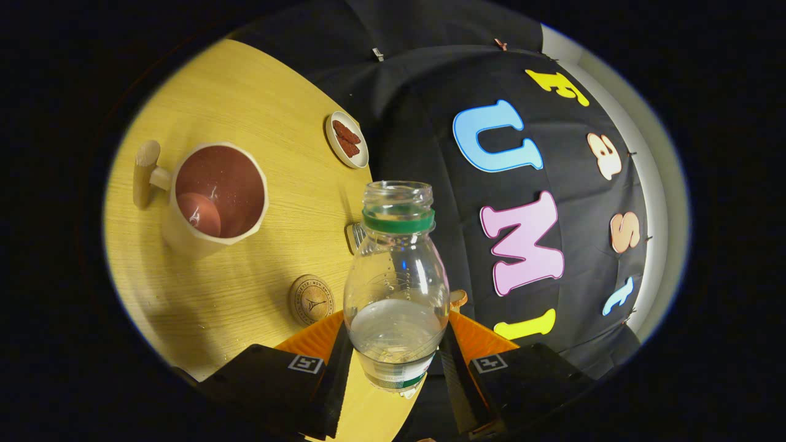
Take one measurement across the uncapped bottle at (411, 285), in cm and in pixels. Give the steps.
Real size ≈ 5.3 cm
Opposite edges: (345, 283), (448, 287)
Size in the image = √((448 - 345)² + (287 - 283)²) = 103 px
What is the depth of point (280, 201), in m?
0.292
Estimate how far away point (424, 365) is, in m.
0.106
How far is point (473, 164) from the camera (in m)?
0.587
